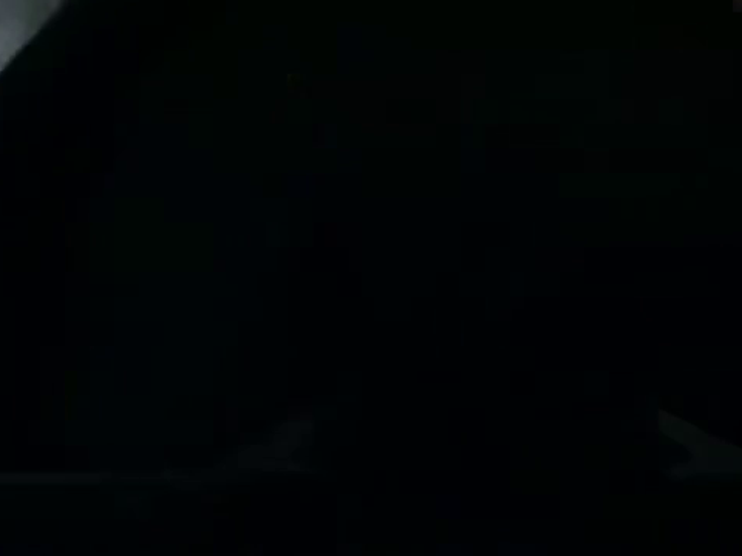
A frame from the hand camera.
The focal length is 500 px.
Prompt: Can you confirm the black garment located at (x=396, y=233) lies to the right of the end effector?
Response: No

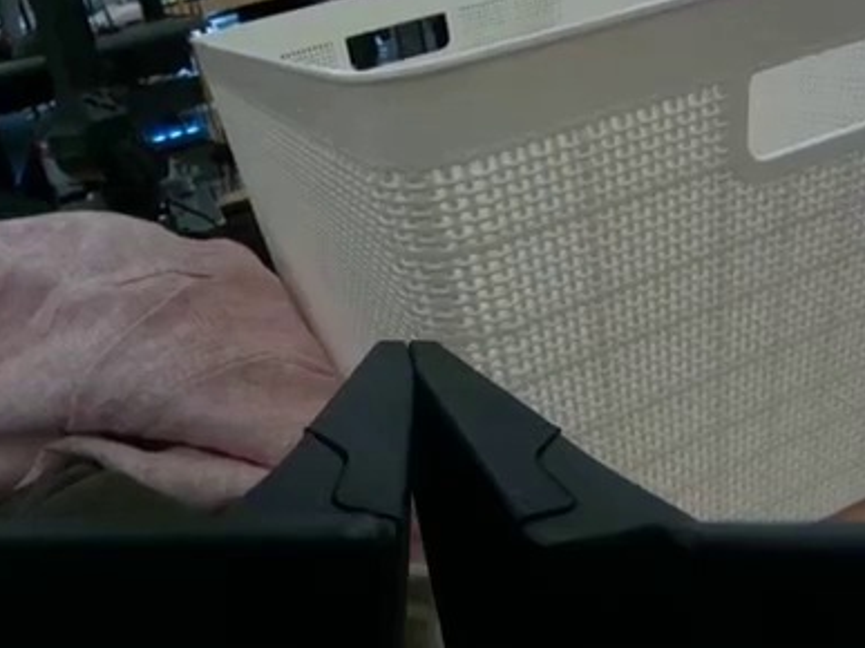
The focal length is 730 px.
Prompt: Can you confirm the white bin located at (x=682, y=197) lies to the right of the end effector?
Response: Yes

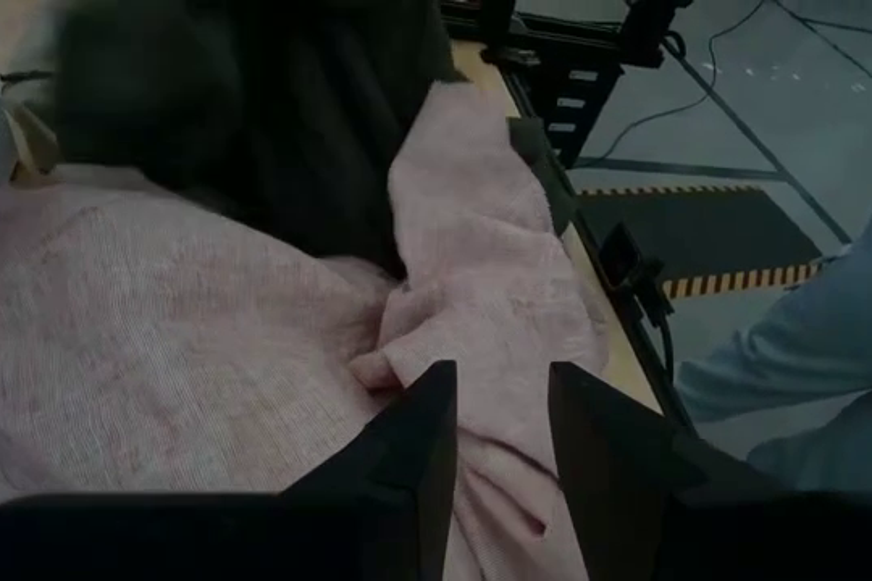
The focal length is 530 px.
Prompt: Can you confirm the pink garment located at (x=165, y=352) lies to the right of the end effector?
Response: No

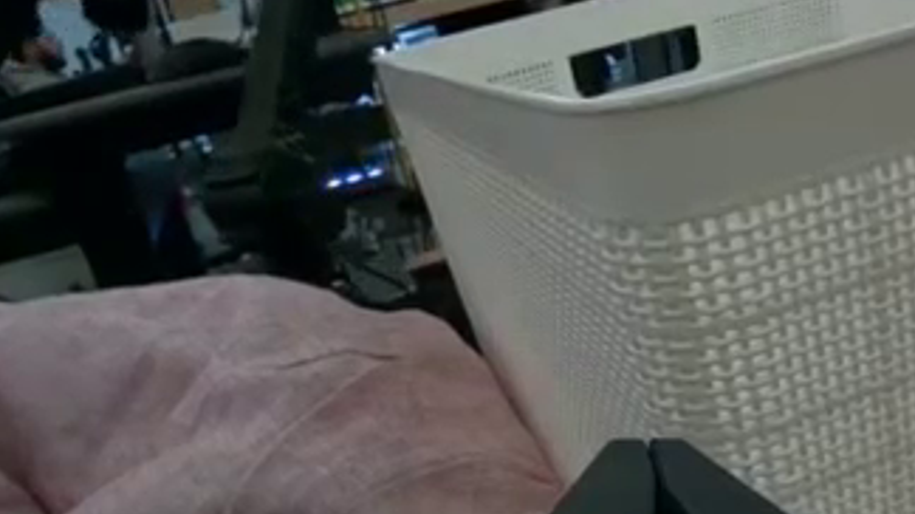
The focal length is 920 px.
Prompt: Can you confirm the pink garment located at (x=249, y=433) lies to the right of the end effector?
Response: No

